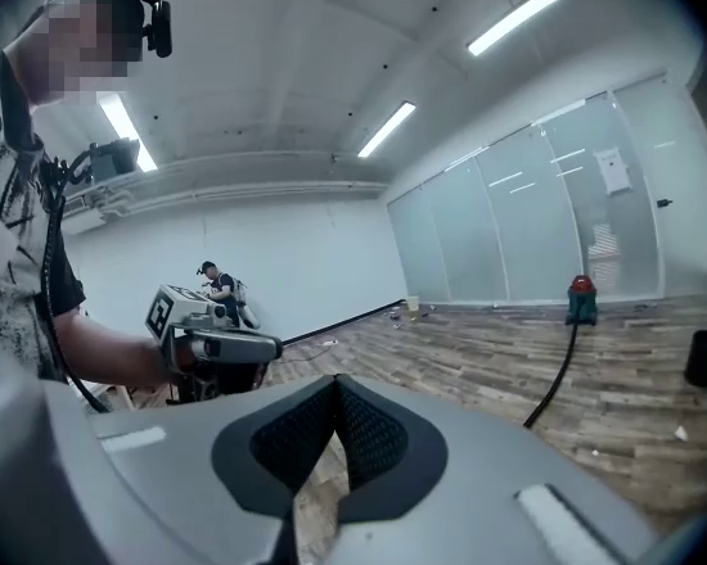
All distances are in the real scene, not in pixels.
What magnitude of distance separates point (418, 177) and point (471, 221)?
4.520 feet

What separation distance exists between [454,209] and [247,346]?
3.672 m

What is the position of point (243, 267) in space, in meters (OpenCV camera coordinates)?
(-1.894, -0.257, 3.066)

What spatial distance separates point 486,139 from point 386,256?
2.957 meters

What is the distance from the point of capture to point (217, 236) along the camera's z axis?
113.20 inches

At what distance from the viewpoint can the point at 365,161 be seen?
402.9cm

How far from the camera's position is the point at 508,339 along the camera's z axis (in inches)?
66.65

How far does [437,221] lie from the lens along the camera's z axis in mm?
3401

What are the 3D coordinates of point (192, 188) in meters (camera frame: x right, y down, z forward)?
(-2.670, -1.595, 2.457)

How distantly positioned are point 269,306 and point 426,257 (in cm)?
314.9

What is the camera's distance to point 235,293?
8.154ft

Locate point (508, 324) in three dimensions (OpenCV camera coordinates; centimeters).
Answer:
(187.9, 50.2, 201.6)

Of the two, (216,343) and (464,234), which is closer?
(216,343)

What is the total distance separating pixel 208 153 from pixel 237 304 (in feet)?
9.301

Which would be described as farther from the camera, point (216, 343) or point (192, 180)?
point (192, 180)

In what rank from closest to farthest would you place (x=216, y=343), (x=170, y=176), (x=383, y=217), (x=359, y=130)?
(x=216, y=343) < (x=170, y=176) < (x=359, y=130) < (x=383, y=217)

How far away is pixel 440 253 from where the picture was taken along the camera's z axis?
352.7cm

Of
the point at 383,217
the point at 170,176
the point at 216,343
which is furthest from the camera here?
the point at 383,217

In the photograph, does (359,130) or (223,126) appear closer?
(223,126)

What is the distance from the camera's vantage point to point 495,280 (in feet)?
8.999

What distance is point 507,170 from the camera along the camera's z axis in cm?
215.4

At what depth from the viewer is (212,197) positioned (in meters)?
2.530

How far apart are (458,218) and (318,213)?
261.4 centimetres
